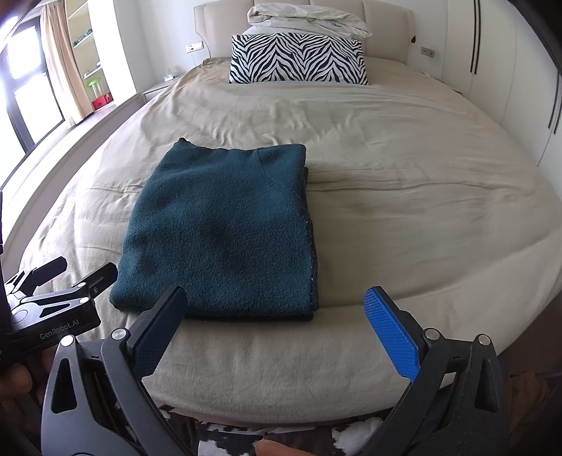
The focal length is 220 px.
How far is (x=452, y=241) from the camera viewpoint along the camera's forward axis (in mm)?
226

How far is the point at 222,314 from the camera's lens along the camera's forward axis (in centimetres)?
18.7

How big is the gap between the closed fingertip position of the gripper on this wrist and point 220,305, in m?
0.084

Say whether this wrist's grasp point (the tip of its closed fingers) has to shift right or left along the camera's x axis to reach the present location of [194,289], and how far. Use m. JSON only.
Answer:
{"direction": "left", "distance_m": 0.080}

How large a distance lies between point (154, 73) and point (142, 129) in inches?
76.13

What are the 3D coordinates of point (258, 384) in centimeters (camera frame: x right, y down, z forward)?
(-1.4, 14.2, 15.5)

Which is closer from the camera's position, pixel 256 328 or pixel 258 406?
pixel 258 406

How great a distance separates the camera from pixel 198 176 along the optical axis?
0.287m

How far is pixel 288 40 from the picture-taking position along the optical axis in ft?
2.282

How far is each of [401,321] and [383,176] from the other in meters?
0.302

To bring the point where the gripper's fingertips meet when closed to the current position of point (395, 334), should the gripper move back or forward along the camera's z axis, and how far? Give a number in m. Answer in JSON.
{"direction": "back", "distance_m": 0.058}

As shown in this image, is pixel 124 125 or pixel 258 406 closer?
pixel 258 406

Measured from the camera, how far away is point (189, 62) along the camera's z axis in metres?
1.583

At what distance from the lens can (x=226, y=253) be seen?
21.6cm

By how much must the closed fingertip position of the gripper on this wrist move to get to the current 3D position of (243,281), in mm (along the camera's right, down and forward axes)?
(-30, 16, 68)

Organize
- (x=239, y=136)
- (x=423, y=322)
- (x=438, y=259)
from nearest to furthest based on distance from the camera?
(x=423, y=322)
(x=438, y=259)
(x=239, y=136)

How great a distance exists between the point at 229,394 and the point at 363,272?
0.185 meters

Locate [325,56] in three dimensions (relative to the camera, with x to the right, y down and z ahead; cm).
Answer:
(21.8, -72.1, 70.4)

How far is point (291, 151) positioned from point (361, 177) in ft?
0.391

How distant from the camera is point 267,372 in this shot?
0.532 feet

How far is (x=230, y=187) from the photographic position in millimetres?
268

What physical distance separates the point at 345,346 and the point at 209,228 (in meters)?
0.185

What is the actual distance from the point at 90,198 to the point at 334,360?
529mm

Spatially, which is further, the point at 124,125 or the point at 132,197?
the point at 124,125

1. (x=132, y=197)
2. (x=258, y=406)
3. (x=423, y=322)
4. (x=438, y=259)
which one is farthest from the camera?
(x=132, y=197)

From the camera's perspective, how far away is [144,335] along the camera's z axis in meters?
0.065

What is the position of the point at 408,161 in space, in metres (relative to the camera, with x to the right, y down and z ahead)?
(0.253, -0.120, 0.342)
